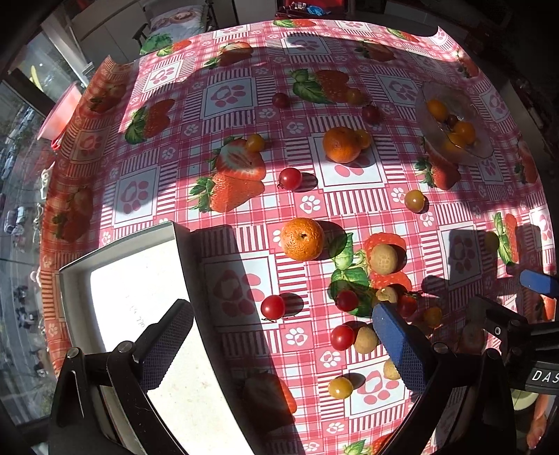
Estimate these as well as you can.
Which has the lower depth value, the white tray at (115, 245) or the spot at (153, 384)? The spot at (153, 384).
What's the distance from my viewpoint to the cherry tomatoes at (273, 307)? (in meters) 0.173 m.
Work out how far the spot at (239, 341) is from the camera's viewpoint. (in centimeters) 18.4 cm.
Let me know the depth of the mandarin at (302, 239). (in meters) 0.168 m.
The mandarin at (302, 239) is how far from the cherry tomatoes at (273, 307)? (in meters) 0.061 m.
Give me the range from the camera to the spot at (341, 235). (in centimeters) 19.7 cm.
